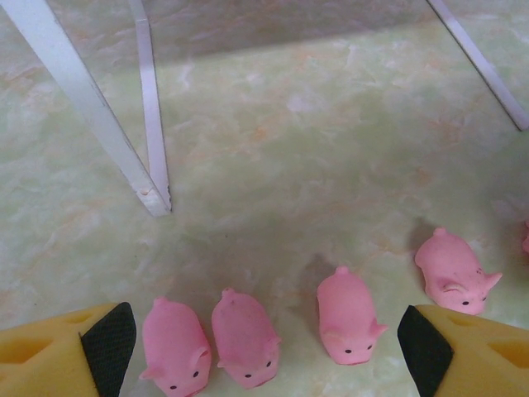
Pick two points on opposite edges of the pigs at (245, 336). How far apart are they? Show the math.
Real size ~ 3.1 cm
Edges: (215, 341), (276, 332)
Apparent size = sqrt((276 - 215)**2 + (341 - 332)**2) = 62 px
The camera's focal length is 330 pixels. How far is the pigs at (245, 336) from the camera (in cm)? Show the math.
Depth = focal length * real size / apparent size = 330 * 3.1 / 62 = 16.5 cm
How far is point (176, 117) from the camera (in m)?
0.251
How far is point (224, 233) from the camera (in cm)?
21.0
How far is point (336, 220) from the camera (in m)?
0.215
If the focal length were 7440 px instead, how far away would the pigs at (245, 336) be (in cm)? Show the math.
Depth = focal length * real size / apparent size = 7440 * 3.1 / 62 = 372.0 cm
